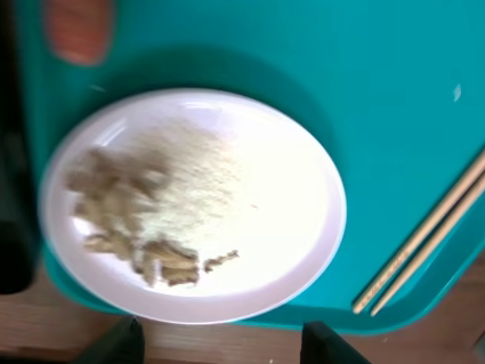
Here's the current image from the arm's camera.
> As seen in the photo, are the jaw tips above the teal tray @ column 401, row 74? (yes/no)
No.
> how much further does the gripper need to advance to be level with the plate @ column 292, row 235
The forward offset of the plate @ column 292, row 235 from the gripper's fingertips along the tool axis is 14.9 cm.
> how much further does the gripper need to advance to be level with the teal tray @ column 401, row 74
The forward offset of the teal tray @ column 401, row 74 from the gripper's fingertips along the tool axis is 13.8 cm.
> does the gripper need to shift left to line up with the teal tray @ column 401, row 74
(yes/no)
No
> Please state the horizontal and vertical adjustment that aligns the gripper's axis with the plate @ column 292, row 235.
To center the plate @ column 292, row 235 on the tool axis, the gripper moves 4.8 cm to the right and 6.0 cm down.
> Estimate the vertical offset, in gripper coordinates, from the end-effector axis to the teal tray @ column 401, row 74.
The TCP, moving up or down in gripper coordinates to center on the teal tray @ column 401, row 74, needs to go 4.7 cm up.
